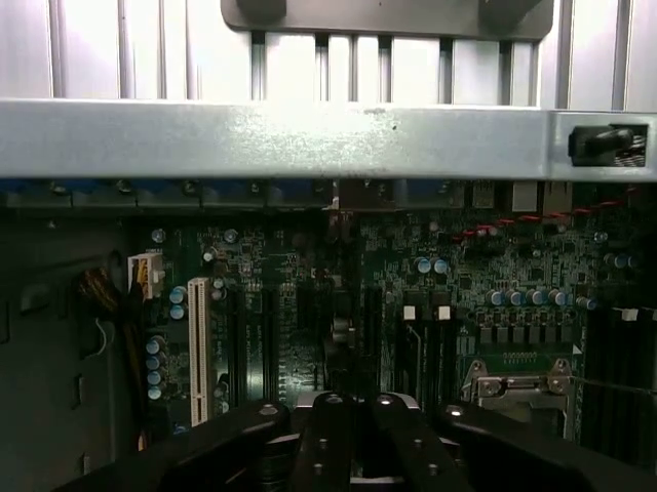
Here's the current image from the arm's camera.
Query: I'd like the distance from the camera to the spot at pixel <432, 167>.
Result: 92 mm
Query: Would you say the spot at pixel <103, 258> lies more than 400 mm from where the camera is?
Result: No
Query: What is the direct line distance between the spot at pixel <108, 151> and the spot at pixel <43, 51>?
Result: 218 mm
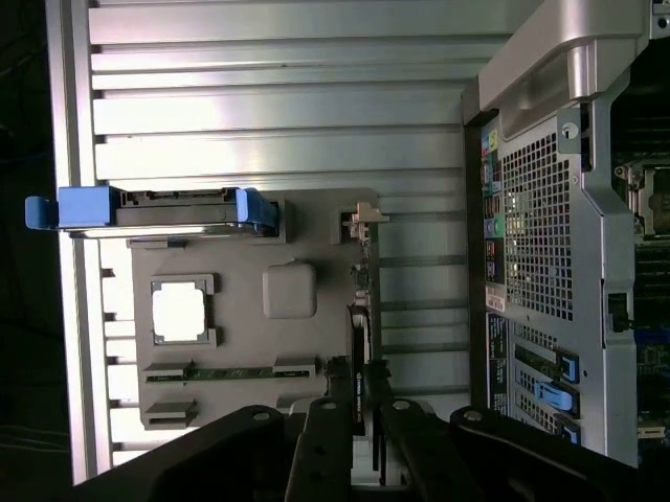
Query: I'd like the distance from the camera to the spot at pixel <27, 101>.
Result: 1179 mm
Query: Would you say the spot at pixel <119, 145> lies more than 500 mm from where the camera is?
Result: No
Query: What is the direct line distance between the spot at pixel <119, 145> and the spot at pixel <531, 268>?
Result: 357 mm
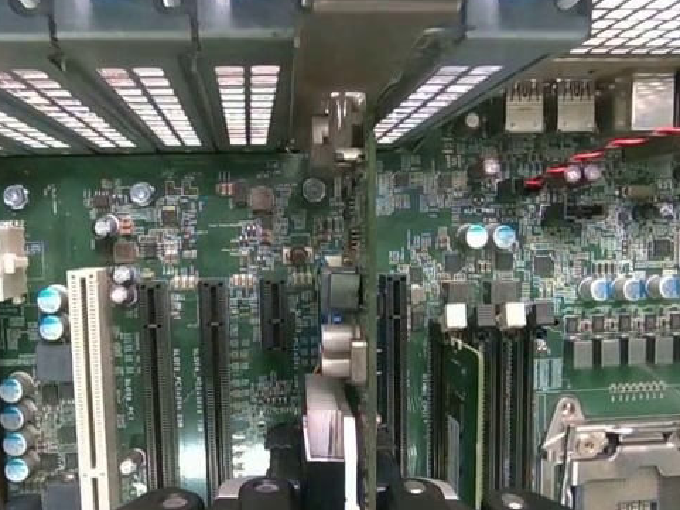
Query: I'd like the distance from the camera to the spot at pixel <241, 370>.
Result: 192 mm
Query: Would you say the spot at pixel <250, 301> lies more than 92 mm from where the camera is?
Result: Yes
Query: What is the direct line distance between the spot at pixel <151, 165> and the spot at pixel <241, 370>?
Result: 77 mm
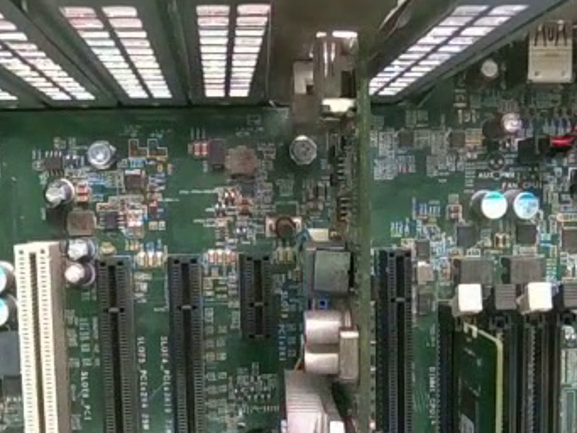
Query: I'd like the distance from the camera to the spot at pixel <354, 83>.
Result: 126 mm
Query: Would you say the spot at pixel <120, 60> lies more than 60 mm from where the camera is?
Result: Yes
Query: What is the direct line distance between the spot at pixel <415, 90> and the spot at pixel <310, 425>?
Result: 100 mm
